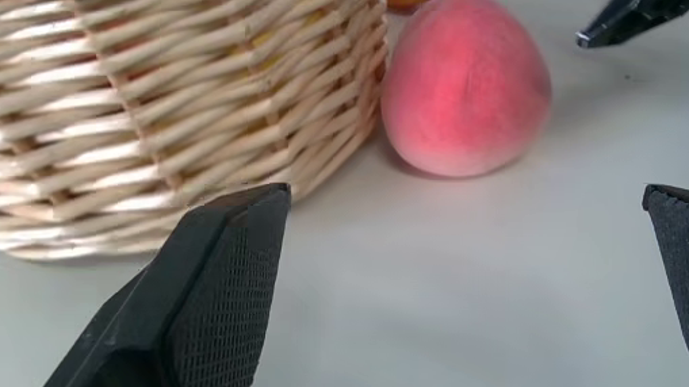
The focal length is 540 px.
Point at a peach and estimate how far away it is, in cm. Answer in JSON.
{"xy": [467, 80], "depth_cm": 19.5}
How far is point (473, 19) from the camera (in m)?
0.197
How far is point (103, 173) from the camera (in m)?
0.162
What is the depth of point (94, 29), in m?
0.138
